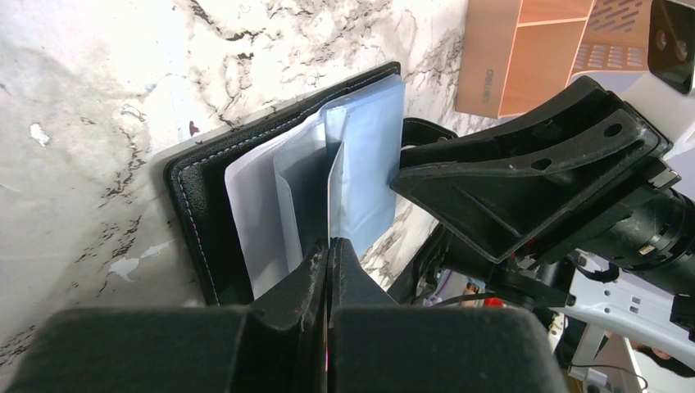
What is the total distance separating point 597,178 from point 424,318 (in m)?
0.178

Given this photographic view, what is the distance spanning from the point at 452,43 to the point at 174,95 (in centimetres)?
25.4

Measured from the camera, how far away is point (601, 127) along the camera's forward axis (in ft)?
0.559

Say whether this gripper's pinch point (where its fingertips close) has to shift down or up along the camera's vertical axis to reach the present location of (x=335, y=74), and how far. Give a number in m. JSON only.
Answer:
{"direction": "up", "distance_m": 0.078}

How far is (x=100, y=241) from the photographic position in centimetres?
9.6

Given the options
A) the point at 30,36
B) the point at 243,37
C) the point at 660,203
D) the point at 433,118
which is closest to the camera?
the point at 30,36

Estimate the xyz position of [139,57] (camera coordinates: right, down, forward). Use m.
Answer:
(-0.055, -0.037, 0.091)

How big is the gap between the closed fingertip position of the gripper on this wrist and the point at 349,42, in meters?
0.096

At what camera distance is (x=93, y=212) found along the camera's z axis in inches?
3.65

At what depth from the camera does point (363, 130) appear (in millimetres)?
178

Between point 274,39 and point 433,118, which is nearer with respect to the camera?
point 274,39

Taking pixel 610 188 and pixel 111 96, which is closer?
pixel 111 96

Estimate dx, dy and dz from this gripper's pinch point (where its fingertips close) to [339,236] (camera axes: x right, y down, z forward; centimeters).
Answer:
(0.1, 0.0, 4.1)

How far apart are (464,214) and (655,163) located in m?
0.092

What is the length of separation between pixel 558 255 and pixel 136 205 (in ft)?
0.687

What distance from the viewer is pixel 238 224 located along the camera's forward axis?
135mm

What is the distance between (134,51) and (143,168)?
0.031 metres

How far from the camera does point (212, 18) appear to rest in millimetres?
106

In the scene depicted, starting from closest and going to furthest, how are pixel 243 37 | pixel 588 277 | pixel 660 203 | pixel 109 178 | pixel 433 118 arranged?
1. pixel 109 178
2. pixel 243 37
3. pixel 660 203
4. pixel 433 118
5. pixel 588 277

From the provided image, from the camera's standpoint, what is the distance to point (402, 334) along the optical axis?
3.3cm

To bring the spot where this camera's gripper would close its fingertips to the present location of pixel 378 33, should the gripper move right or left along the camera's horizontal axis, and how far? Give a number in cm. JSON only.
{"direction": "right", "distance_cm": 2.2}

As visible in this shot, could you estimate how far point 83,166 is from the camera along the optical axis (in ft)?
0.287

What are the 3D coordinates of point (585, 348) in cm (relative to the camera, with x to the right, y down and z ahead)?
(51.3, 32.3, 76.8)

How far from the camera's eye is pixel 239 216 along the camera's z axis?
0.440 ft

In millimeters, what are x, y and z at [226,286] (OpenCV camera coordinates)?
(-49, 33, 139)

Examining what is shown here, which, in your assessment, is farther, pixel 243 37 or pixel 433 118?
pixel 433 118

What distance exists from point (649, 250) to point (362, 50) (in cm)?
19.7
